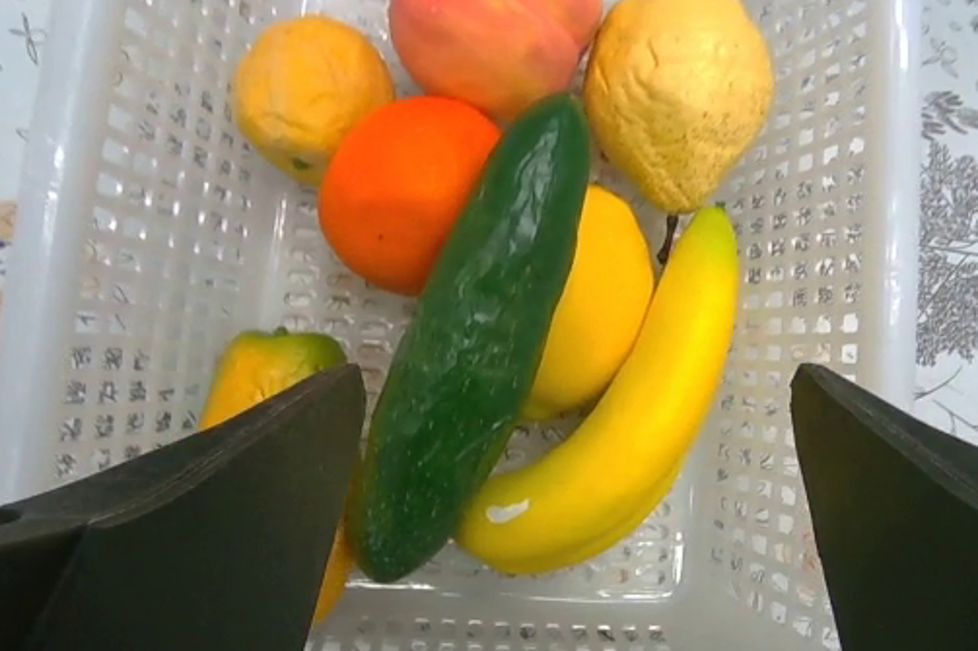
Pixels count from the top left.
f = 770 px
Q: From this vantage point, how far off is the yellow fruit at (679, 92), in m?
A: 0.27
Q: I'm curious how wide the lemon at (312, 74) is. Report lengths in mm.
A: 57
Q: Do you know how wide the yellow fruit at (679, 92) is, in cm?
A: 7
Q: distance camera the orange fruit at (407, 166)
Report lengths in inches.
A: 10
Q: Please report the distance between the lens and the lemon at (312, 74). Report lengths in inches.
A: 11
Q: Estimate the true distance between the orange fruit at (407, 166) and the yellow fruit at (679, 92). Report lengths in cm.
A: 10
